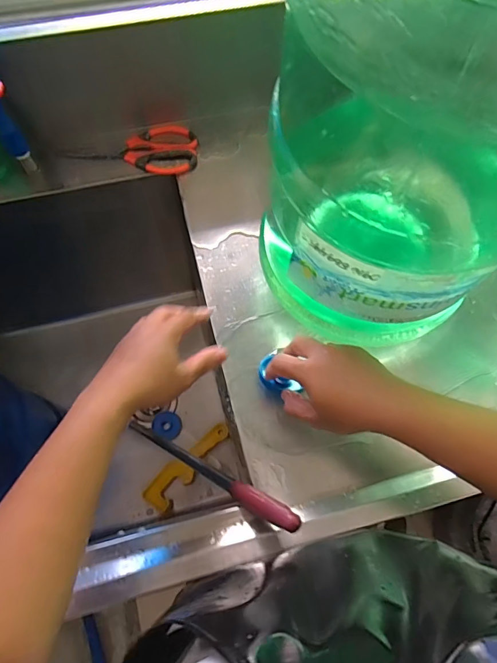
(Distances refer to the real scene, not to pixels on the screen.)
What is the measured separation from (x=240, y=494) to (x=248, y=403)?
10.0 centimetres

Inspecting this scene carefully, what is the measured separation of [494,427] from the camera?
0.316 metres

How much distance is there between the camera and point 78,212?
109.4cm

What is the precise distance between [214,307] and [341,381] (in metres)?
0.205

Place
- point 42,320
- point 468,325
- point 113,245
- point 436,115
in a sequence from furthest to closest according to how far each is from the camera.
point 113,245
point 42,320
point 468,325
point 436,115

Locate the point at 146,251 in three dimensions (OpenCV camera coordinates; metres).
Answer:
(-0.307, -0.240, 1.234)

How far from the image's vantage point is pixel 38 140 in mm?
596

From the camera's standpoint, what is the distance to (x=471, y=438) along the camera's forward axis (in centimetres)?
32.4

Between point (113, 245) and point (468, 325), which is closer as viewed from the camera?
point (468, 325)

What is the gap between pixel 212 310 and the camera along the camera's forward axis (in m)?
0.515

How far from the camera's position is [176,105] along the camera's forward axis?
65.8cm

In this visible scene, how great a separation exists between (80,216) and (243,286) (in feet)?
2.506

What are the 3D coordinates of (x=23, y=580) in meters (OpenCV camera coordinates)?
(-0.145, 0.160, 0.264)

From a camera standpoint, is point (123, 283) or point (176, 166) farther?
point (123, 283)

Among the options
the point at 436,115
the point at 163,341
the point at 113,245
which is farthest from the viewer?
the point at 113,245

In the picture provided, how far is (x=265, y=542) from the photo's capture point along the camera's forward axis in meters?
0.432

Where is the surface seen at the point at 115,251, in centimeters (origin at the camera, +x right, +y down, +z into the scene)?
(-38.3, -23.1, 118.6)

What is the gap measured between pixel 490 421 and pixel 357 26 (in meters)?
0.283

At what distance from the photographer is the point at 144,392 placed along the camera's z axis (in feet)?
1.178

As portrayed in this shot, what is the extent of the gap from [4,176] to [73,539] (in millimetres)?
502

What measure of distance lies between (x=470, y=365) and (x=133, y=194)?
98.9cm

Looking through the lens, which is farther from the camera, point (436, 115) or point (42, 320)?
point (42, 320)

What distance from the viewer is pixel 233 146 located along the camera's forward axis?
61.3cm
